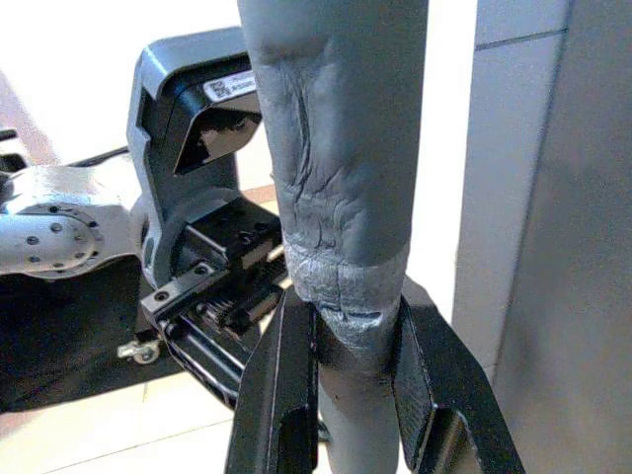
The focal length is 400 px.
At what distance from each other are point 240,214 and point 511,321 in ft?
0.73

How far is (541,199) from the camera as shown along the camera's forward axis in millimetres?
239

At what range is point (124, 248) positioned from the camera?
24.4 centimetres

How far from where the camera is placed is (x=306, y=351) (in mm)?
71

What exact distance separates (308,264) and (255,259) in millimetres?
109

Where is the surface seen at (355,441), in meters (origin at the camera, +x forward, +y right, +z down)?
(0.103, 0.010, 0.054)

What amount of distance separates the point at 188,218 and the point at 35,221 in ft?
0.32

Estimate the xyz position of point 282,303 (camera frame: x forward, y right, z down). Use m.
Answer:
(0.082, -0.007, 0.015)

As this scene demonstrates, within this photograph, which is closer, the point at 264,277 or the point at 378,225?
the point at 378,225

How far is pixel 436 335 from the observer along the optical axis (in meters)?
0.07

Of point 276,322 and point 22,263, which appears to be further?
point 22,263

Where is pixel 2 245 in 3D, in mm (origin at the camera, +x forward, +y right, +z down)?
(212, -167, 8)

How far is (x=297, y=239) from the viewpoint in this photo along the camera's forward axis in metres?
0.07

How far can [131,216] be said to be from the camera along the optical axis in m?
0.23

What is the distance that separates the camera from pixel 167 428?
98.2 cm

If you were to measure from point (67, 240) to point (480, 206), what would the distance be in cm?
23.9

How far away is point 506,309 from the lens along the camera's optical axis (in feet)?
0.94

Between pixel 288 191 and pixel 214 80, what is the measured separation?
0.255 feet

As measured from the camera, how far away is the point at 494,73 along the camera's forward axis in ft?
0.65

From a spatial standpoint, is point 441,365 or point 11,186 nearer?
point 441,365

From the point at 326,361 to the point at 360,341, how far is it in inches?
0.46
